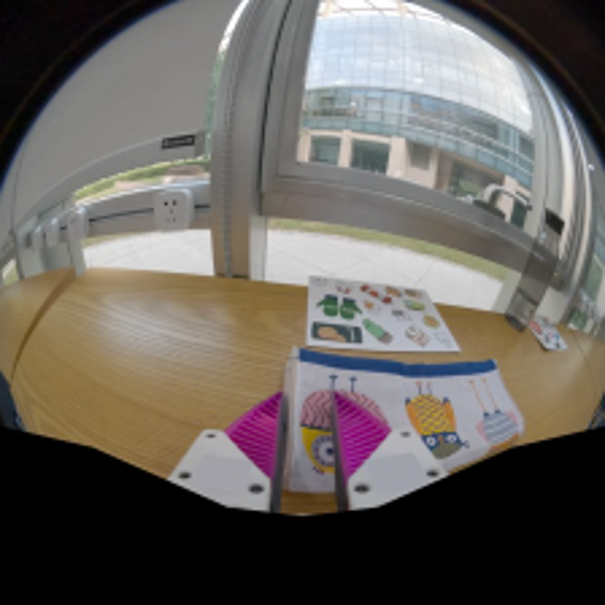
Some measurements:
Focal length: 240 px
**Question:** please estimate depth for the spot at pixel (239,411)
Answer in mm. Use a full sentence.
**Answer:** The distance between the lens and the spot at pixel (239,411) is 186 millimeters.

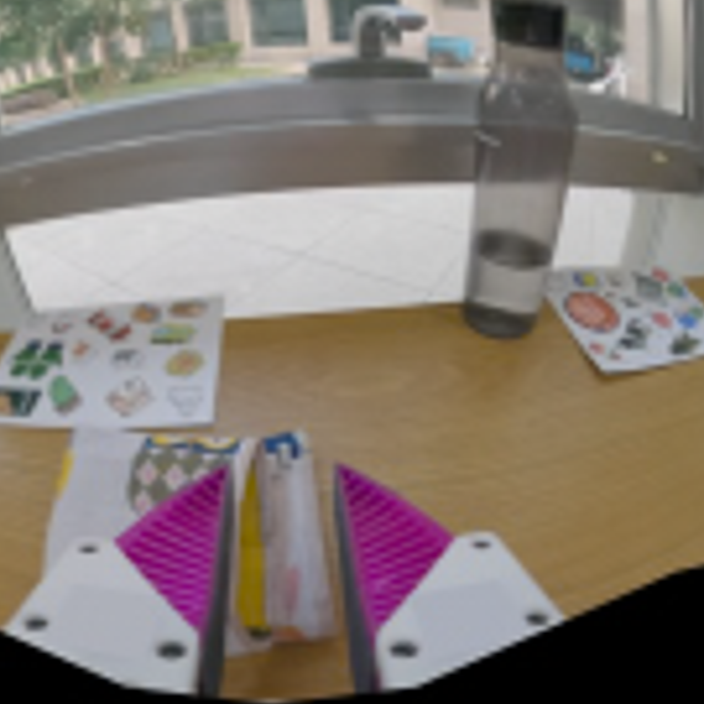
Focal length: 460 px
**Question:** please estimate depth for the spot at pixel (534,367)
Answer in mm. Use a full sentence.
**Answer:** The distance between the lens and the spot at pixel (534,367) is 329 millimeters.

